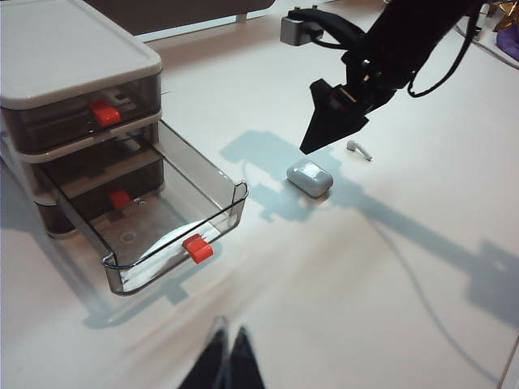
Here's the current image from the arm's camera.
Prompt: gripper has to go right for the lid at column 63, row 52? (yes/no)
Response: no

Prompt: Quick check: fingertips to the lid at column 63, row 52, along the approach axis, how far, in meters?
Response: 0.256 m

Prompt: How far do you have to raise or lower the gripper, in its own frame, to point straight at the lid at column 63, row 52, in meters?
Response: up 0.035 m

